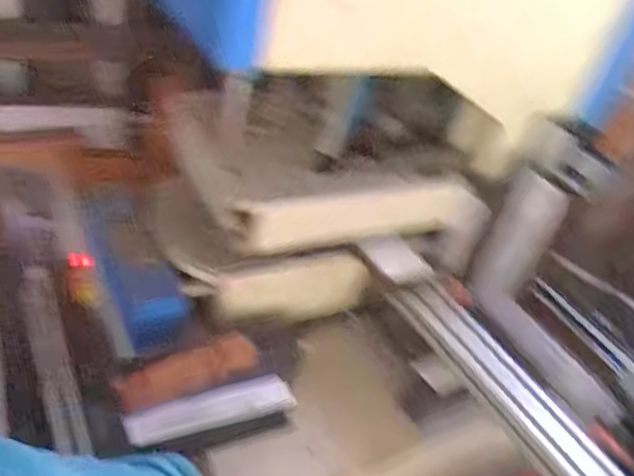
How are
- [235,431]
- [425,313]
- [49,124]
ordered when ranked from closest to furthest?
[235,431], [425,313], [49,124]

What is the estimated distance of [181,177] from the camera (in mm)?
1267

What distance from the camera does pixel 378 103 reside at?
970 mm

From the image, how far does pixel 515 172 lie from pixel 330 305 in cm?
39.0

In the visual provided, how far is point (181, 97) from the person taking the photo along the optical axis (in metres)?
1.068

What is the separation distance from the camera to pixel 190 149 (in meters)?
1.194

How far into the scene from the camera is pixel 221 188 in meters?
1.189

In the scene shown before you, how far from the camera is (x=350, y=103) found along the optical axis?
95.4cm

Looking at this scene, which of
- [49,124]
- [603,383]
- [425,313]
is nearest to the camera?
[425,313]

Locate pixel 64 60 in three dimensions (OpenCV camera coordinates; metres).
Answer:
(-0.529, -0.370, 1.269)

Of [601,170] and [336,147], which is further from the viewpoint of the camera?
[601,170]

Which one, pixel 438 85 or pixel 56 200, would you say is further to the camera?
pixel 56 200

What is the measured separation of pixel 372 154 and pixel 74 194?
0.857m

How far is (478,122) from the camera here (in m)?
1.160

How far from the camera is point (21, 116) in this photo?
1.554 meters

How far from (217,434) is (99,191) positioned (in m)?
0.823

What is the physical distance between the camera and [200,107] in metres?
1.064

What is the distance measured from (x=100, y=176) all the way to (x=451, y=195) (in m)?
0.832

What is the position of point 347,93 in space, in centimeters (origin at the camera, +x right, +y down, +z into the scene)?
(4.8, -22.5, 94.4)

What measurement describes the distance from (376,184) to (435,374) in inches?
12.48

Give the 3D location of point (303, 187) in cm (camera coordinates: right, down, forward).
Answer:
(-2.4, -9.0, 109.2)

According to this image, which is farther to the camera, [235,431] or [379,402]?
[379,402]

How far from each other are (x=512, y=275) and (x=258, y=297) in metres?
0.432
